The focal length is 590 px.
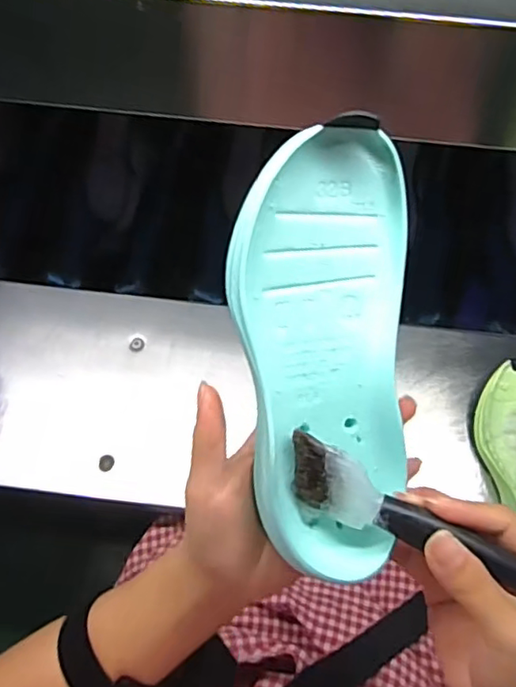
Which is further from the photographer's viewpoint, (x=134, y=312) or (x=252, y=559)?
(x=134, y=312)

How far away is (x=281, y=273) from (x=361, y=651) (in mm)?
383

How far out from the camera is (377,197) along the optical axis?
0.292 metres

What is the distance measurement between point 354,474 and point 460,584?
0.067 metres

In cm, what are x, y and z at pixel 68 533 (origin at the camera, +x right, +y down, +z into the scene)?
(-33.2, 33.2, 107.7)

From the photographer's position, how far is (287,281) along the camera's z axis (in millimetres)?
292

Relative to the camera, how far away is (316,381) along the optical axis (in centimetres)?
29.7

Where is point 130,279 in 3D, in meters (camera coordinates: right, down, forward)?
(-0.169, -0.089, 0.800)

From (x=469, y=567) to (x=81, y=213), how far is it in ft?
2.305

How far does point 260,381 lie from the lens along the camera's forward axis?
0.932 feet

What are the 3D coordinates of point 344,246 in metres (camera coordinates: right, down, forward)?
(0.045, -0.050, 0.297)

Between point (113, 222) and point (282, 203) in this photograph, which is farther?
point (113, 222)

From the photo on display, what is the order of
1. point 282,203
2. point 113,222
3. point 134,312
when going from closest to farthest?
1. point 282,203
2. point 134,312
3. point 113,222

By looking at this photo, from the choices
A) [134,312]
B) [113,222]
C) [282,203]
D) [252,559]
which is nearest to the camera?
[282,203]

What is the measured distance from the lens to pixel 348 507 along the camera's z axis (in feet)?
0.949

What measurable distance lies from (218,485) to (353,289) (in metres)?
0.119

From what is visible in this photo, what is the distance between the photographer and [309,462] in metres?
0.285

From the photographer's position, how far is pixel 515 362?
2.082 ft

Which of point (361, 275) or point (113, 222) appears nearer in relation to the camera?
point (361, 275)

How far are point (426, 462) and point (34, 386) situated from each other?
45.8 centimetres

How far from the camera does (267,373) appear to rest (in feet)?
0.941

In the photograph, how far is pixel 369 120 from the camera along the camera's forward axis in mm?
263

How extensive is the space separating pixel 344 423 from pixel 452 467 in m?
0.412
